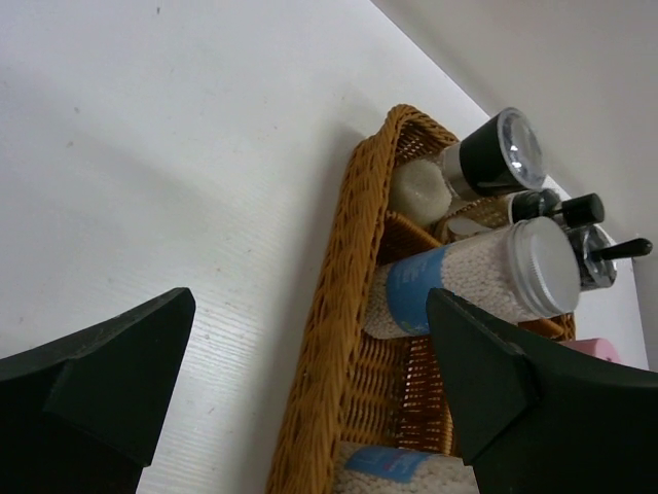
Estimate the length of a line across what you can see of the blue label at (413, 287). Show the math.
Actual size ≈ 5.6 cm
Edges: (408, 332), (417, 255)
Apparent size = √((417 - 408)² + (332 - 255)²) = 78 px
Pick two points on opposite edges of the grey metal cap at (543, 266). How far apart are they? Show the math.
Actual size ≈ 5.4 cm
Edges: (533, 219), (555, 315)
Apparent size = √((555 - 533)² + (315 - 219)²) = 98 px
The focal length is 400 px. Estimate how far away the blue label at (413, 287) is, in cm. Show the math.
Distance = focal length · actual size / apparent size = 400 · 5.6 / 78 = 28.7 cm
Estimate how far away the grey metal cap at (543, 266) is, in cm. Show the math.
Distance = focal length · actual size / apparent size = 400 · 5.4 / 98 = 22.0 cm
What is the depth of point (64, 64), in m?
0.25
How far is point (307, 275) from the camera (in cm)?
31.8
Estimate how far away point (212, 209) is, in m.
0.28
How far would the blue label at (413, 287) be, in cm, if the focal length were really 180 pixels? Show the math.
Distance = focal length · actual size / apparent size = 180 · 5.6 / 78 = 12.9 cm
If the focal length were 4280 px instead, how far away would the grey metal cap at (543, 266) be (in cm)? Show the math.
Distance = focal length · actual size / apparent size = 4280 · 5.4 / 98 = 235.8 cm
